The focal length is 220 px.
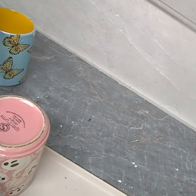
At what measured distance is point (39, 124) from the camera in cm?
30.4

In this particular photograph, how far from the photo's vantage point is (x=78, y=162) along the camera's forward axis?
42.3cm

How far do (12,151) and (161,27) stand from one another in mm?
433

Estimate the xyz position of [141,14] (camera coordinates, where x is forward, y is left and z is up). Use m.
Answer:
(0.551, -0.111, 0.194)

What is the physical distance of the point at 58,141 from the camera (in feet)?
1.447

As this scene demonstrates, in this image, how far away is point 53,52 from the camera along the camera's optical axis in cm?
62.0

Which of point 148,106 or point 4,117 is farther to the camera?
point 148,106

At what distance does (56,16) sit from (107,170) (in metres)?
0.427

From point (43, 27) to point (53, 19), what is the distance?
45mm

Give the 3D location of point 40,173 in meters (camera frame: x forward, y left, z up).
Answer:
(0.386, 0.088, -0.115)

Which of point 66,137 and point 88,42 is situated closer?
point 66,137

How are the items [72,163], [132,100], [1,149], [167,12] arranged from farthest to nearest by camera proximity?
[132,100] → [167,12] → [72,163] → [1,149]

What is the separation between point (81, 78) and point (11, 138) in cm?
32.0

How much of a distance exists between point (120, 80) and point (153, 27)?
17.8 cm

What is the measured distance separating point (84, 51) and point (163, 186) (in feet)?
1.345

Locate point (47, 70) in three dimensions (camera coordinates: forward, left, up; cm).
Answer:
(56.5, 11.2, 6.1)

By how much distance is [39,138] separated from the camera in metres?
0.291

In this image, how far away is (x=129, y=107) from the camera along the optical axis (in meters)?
0.572

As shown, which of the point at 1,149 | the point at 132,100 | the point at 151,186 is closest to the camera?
the point at 1,149

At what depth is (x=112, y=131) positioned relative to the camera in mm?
499

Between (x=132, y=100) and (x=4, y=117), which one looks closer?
(x=4, y=117)

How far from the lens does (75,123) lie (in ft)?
1.582

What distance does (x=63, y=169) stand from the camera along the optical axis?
0.401 m
